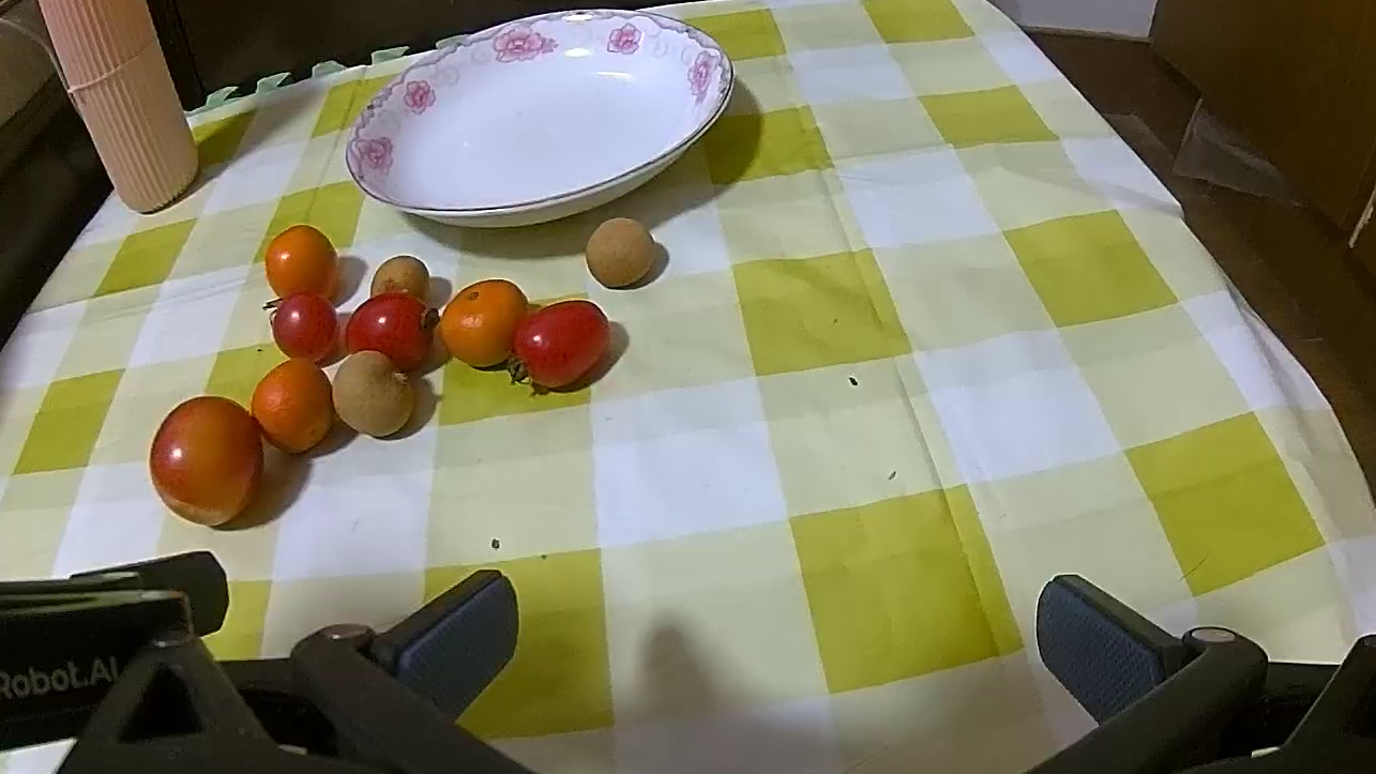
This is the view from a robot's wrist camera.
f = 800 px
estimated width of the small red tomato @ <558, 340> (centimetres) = 3
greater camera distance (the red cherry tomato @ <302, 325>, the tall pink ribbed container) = tall pink ribbed container
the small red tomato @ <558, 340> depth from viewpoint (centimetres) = 25
